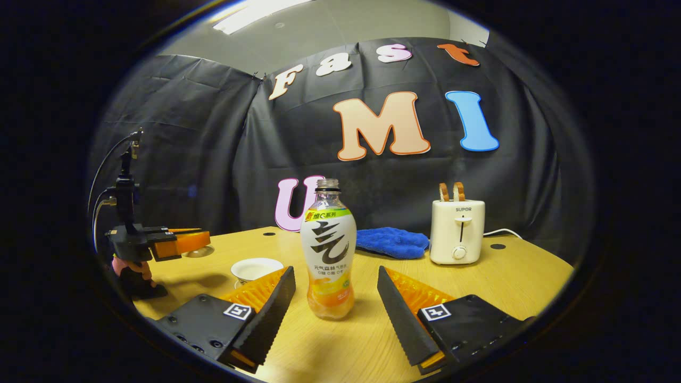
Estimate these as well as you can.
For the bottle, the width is 2.3 inches.
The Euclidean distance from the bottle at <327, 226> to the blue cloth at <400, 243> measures 14.7 inches.
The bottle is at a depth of 6.8 inches.
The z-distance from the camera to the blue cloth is 18.5 inches.
